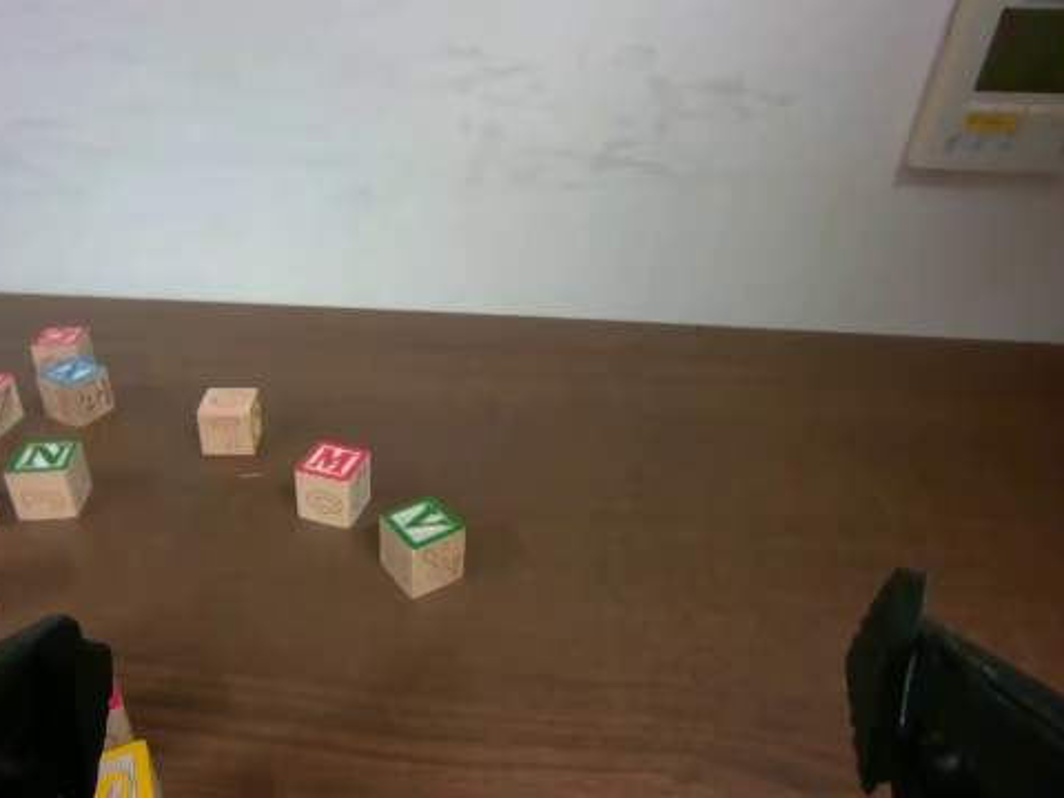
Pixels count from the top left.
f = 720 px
In a left-to-right mirrored copy of this picture, which half holds the block at (331, 473): left or right?
Options: left | right
right
Turned upside down by a half turn, would the image show the block at (331, 473) in its right half?
Options: no | yes
yes
